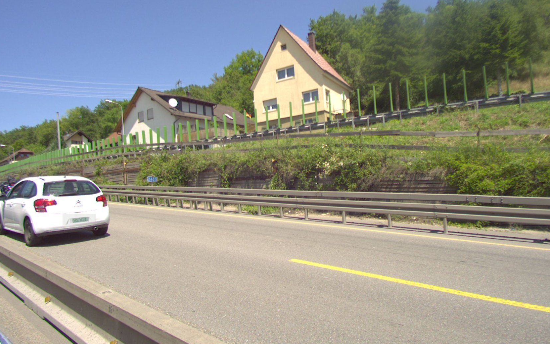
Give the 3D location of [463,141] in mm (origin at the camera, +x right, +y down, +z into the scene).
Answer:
(5391, -845, 9817)

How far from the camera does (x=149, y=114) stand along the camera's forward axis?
40983mm

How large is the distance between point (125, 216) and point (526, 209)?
9.74 m

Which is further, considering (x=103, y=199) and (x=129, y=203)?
(x=129, y=203)

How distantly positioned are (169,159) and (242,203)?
7.48m

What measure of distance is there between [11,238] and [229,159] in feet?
28.3

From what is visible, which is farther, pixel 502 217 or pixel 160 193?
pixel 160 193

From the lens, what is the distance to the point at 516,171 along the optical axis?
29.8ft

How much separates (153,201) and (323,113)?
18.6m

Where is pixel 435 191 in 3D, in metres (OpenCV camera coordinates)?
(4.70, 0.55, 10.04)

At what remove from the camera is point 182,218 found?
11403 mm

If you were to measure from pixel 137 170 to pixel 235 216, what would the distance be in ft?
32.3

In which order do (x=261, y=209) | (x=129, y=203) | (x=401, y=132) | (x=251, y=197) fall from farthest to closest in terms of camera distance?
(x=251, y=197) → (x=261, y=209) → (x=401, y=132) → (x=129, y=203)

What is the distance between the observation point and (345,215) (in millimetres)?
9818

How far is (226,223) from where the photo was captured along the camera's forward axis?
10.0m

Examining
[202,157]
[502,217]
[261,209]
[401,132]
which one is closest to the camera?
[502,217]

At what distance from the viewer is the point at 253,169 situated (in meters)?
13.8

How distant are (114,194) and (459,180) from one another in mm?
8952

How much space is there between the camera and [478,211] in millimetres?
7715

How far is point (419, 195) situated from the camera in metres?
8.58

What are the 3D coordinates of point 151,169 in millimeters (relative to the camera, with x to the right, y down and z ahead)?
(-7038, -151, 18386)

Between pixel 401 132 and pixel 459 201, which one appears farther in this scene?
pixel 401 132

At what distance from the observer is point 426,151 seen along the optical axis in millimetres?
11283
